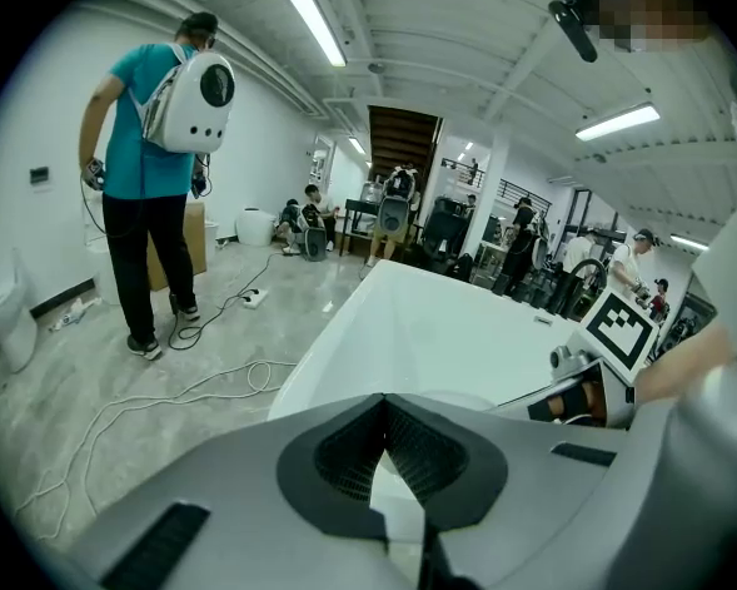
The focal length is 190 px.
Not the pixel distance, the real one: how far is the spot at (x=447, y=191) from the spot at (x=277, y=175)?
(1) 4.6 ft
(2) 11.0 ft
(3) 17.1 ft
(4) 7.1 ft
(2) 11.0 ft

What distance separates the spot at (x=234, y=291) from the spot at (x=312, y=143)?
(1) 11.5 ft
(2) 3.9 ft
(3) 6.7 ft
(1) 11.5 ft

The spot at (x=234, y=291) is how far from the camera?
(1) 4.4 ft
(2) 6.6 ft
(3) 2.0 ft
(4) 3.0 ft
(1) 4.4 ft

